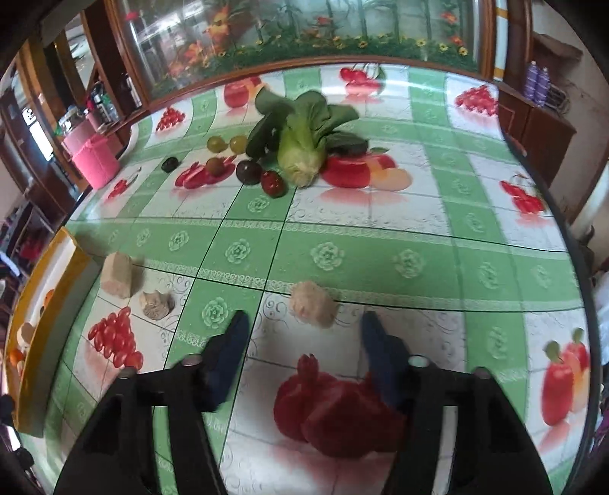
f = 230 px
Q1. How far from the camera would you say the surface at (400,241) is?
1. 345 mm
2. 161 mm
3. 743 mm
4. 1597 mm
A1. 2

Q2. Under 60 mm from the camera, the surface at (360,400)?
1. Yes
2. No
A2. 2

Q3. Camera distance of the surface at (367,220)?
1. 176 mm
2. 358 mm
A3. 1

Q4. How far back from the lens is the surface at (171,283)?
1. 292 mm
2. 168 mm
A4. 2

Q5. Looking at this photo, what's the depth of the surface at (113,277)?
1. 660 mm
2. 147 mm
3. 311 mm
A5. 2

